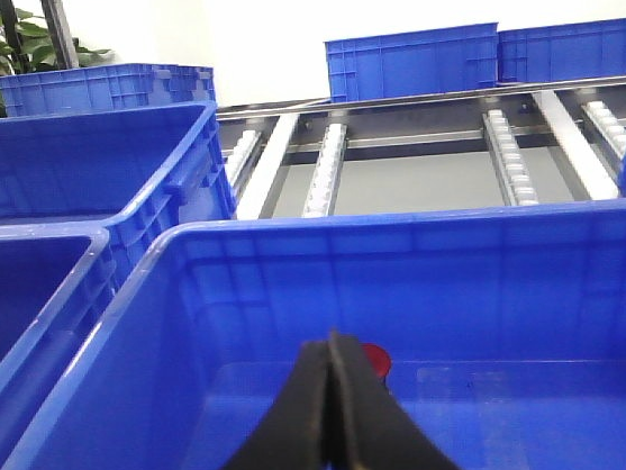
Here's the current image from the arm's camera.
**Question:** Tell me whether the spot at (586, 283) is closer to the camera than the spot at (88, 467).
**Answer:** nope

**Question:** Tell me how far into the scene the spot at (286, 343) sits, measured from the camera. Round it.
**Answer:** 52 cm

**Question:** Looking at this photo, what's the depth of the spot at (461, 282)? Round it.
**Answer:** 45 cm

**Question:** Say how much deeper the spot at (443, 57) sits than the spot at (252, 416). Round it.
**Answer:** 81 cm

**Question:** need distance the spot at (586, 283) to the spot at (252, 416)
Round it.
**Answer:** 30 cm

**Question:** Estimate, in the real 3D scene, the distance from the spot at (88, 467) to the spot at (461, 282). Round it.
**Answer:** 30 cm

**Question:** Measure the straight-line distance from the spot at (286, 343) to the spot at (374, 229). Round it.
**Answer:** 15 cm

